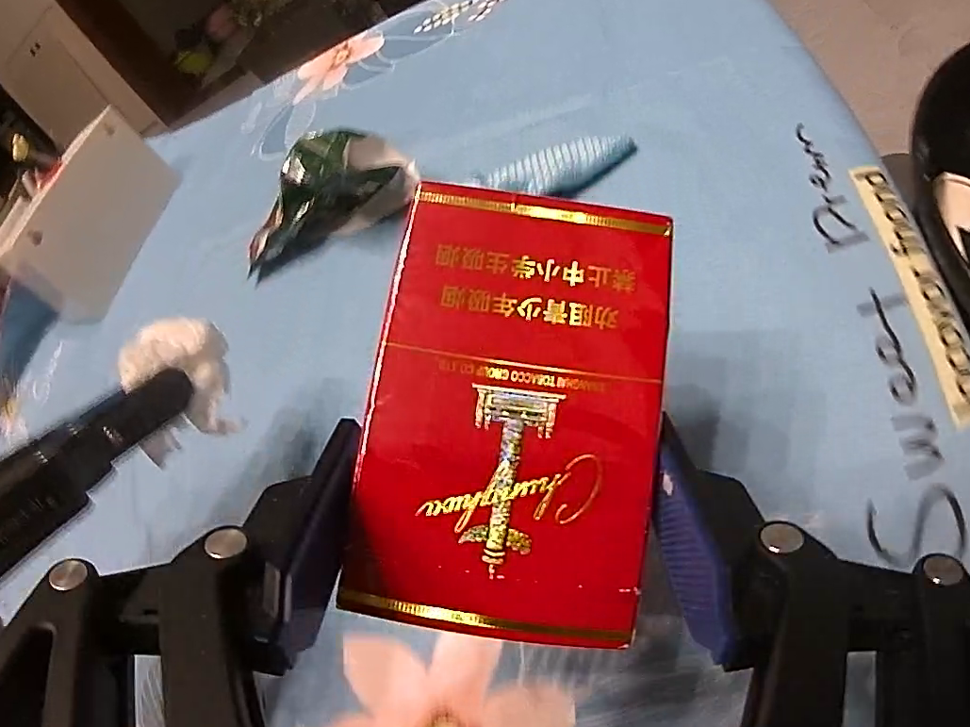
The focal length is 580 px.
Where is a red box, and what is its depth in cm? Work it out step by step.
Position in the image: (508, 453)
Opposite edges: (370, 395), (657, 437)
Apparent size = √((657 - 370)² + (437 - 395)²) = 290 px
True size ≈ 5.4 cm
Depth = focal length × true size / apparent size = 580 × 5.4 / 290 = 10.8 cm
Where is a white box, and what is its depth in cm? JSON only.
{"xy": [69, 244], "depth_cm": 42.2}
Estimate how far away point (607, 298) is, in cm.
11.1
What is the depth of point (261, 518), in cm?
8.2
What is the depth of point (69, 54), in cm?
206.5
